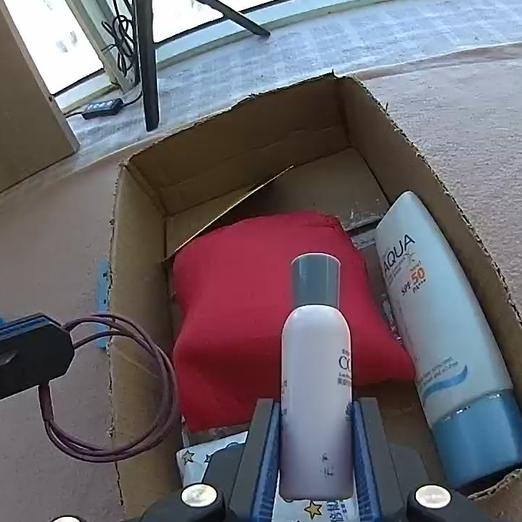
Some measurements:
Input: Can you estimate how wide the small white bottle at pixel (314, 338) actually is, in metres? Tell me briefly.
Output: About 0.02 m, judging by the image.
